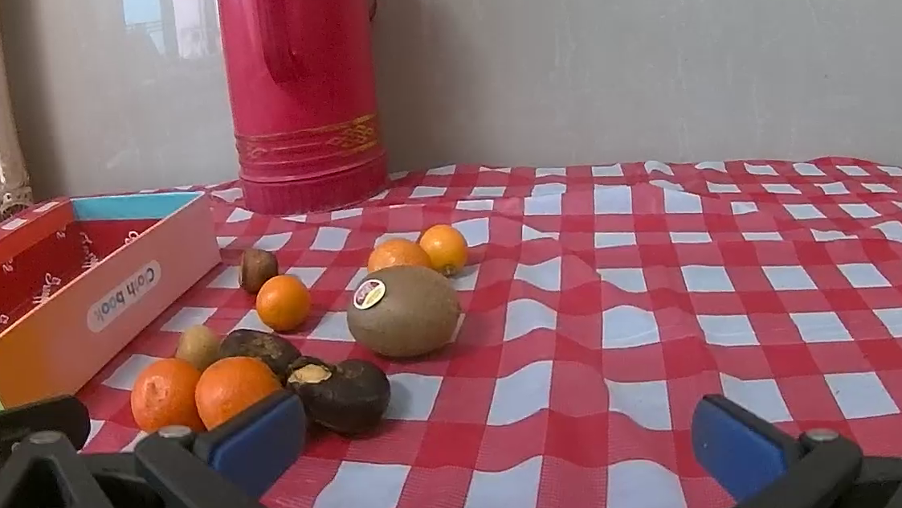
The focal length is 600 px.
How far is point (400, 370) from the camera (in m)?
0.288
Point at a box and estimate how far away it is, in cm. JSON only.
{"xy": [125, 257], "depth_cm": 31.4}
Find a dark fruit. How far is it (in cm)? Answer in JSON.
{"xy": [344, 399], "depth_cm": 23.3}
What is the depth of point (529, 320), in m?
0.311
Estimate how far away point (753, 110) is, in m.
0.580
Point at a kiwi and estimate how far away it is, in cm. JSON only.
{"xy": [402, 312], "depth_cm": 28.0}
